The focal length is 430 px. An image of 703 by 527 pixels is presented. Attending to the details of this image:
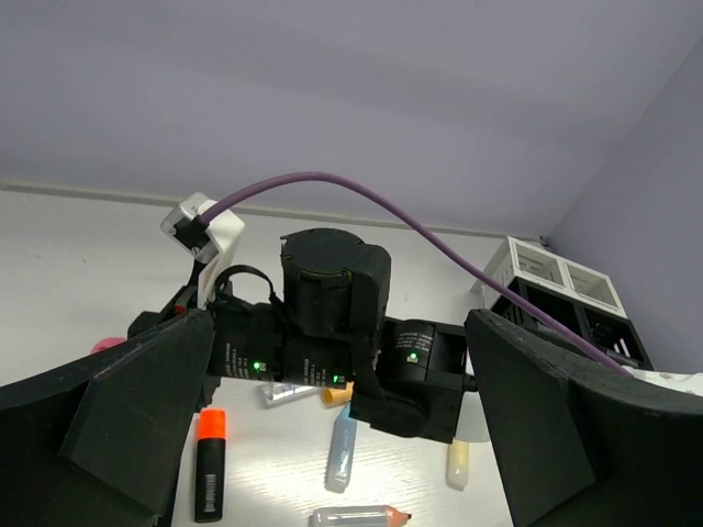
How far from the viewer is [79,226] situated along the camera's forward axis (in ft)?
1.916

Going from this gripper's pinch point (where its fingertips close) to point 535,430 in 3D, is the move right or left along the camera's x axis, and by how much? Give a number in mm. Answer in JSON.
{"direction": "right", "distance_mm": 47}

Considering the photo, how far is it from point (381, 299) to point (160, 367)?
170mm

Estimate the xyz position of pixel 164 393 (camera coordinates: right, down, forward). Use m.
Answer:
(-0.051, 0.033, 0.114)

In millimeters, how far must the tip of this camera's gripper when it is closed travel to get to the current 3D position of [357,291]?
103

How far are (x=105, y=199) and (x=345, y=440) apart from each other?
1.693ft

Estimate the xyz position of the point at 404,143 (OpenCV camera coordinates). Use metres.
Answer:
(0.092, -0.231, 0.783)

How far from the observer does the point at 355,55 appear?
0.649m

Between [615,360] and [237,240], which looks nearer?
[237,240]

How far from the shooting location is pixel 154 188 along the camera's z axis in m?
0.708

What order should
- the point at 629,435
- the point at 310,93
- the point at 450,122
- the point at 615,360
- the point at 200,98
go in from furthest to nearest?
the point at 450,122
the point at 310,93
the point at 200,98
the point at 615,360
the point at 629,435

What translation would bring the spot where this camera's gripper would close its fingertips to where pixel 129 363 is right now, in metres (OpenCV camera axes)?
(-0.045, 0.005, -0.054)

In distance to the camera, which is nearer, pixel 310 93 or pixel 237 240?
pixel 237 240

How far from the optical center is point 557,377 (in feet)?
0.284

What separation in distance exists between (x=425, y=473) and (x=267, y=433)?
0.185m

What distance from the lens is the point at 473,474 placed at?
0.506m

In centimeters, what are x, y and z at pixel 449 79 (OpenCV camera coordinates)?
(16.0, -32.0, 72.0)

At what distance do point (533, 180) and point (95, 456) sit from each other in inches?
39.14

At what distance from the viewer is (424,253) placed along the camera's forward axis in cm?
82.4

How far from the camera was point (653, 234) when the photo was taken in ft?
2.813

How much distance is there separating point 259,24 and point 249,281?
1.164 ft

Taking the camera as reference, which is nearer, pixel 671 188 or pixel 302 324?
pixel 302 324

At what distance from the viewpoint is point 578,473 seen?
3.10 inches

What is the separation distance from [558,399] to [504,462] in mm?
40

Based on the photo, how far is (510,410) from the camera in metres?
0.112

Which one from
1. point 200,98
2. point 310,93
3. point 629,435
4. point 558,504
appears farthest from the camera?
point 310,93

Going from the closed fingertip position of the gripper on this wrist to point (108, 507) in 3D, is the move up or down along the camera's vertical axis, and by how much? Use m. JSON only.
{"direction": "down", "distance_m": 0.033}
